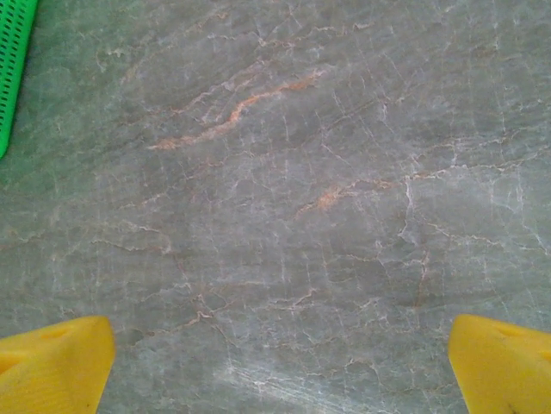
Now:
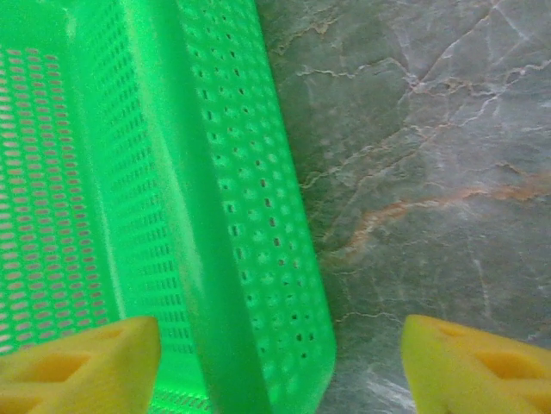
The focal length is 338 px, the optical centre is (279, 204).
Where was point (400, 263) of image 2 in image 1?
[253, 124]
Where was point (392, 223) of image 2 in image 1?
[249, 106]
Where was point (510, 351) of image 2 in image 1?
on the gripper
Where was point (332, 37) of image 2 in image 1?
[227, 20]
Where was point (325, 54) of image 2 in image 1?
[222, 28]
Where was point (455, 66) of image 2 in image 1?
[277, 35]
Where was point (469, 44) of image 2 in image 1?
[282, 27]
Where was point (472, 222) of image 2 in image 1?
[282, 99]
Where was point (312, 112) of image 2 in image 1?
[214, 55]
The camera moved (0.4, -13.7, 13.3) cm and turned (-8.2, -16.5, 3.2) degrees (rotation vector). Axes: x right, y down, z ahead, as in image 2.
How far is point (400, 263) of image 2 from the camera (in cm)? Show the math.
Match in image 1: (253, 124)
Lens distortion: small
With the camera's turn undone = (253, 124) rotated by (8.2, 16.5, -3.2) degrees = (346, 67)
Disparity in y = 67 - 263 = -196 px
Pixels from centre = 67 - 204 = -137 px
Depth = (focal length * move down - pixels from centre * move ahead) / disparity = (338 * (-13.7) - (-137) * 13.3) / (-196) = (-4630.6 - (-1822.1)) / (-196) = -2808.5 / (-196) = 14.3 cm
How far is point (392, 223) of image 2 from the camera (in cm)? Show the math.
Match in image 1: (249, 106)
Lens distortion: small
With the camera's turn undone = (249, 106) rotated by (8.2, 16.5, -3.2) degrees = (341, 48)
Disparity in y = 48 - 223 = -175 px
Pixels from centre = 48 - 204 = -156 px
Depth = (focal length * move down - pixels from centre * move ahead) / disparity = (338 * (-13.7) - (-156) * 13.3) / (-175) = (-4630.6 - (-2074.8)) / (-175) = -2555.8 / (-175) = 14.6 cm
